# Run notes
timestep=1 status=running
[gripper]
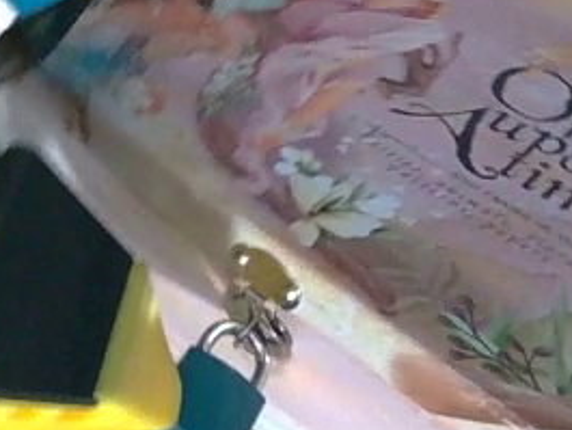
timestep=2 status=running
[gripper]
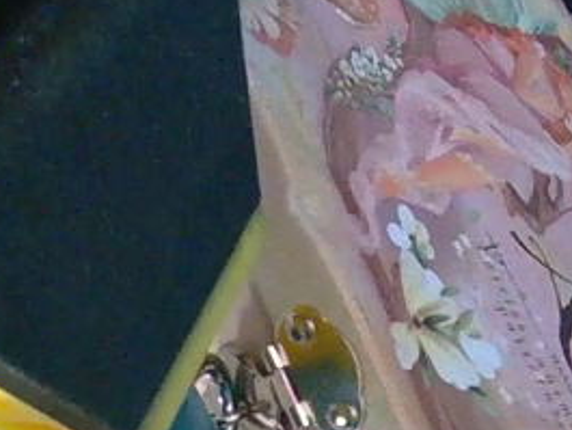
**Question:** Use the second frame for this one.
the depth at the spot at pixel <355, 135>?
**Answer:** 163 mm

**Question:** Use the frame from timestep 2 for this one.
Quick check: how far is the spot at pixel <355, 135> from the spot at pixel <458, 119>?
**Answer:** 43 mm

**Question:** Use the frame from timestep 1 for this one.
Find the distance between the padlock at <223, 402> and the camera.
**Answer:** 205 mm

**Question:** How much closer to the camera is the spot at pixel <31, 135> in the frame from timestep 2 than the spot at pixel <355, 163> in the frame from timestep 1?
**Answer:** 179 mm

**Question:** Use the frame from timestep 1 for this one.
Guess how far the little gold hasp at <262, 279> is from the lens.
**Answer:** 219 mm

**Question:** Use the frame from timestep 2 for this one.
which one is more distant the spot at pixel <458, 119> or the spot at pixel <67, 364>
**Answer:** the spot at pixel <458, 119>

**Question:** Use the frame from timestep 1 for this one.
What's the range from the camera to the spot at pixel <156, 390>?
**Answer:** 182 mm

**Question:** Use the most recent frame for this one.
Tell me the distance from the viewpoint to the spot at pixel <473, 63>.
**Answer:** 218 mm

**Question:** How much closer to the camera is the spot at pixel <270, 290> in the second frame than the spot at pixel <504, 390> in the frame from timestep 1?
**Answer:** 52 mm

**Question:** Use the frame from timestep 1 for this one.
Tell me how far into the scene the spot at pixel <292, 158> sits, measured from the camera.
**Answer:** 237 mm

